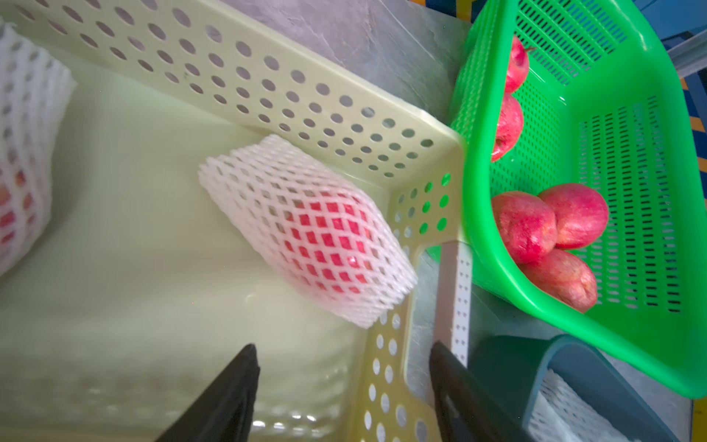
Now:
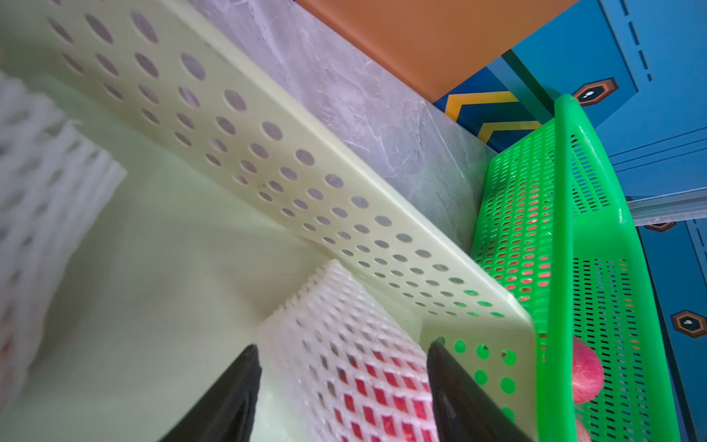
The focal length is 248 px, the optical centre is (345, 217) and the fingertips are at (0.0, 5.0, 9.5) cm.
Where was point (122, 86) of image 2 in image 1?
[58, 17]
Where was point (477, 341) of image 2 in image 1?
[424, 181]
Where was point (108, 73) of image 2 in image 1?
[44, 8]
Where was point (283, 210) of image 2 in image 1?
[215, 97]
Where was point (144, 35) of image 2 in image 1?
out of view
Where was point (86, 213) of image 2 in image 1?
[55, 104]
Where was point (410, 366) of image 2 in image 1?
[340, 196]
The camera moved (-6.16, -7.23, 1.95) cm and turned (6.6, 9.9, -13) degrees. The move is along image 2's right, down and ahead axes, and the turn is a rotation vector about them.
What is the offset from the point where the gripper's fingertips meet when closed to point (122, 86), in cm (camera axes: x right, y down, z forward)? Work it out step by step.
Same point in image 1: (58, 17)
Lens distortion: small
Without the rotation = (58, 17) rotated by (-6.6, -9.9, 13) degrees = (37, -45)
Disparity in y = -45 - 86 = -131 px
Pixels from centre = -45 - 217 = -262 px
Depth = (focal length · move down - pixels from centre · move ahead) / disparity = (248 · (-7.23) - (-262) · 1.95) / (-131) = (-1793.04 - (-510.9)) / (-131) = -1282.14 / (-131) = 9.8 cm
Right of the camera ≈ -8.8 cm
Down from the camera ≈ -4.8 cm
From the fingertips = (right, down, depth) - fingertips = (-8.8, -4.8, 9.8) - (0.0, 5.0, 9.5) = (-8.8, -9.8, 0.3) cm
Between the fingers? no
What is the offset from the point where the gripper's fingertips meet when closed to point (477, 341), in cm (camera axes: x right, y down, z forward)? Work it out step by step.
Same point in image 1: (424, 181)
Lens distortion: small, but non-square pixels can throw off triangulation
Depth ≈ 16.7 cm
Right of the camera ≈ 8.9 cm
Down from the camera ≈ 7.9 cm
From the fingertips = (right, down, depth) - fingertips = (8.9, 7.9, 16.7) - (0.0, 5.0, 9.5) = (8.9, 2.9, 7.2) cm
Between the fingers? no
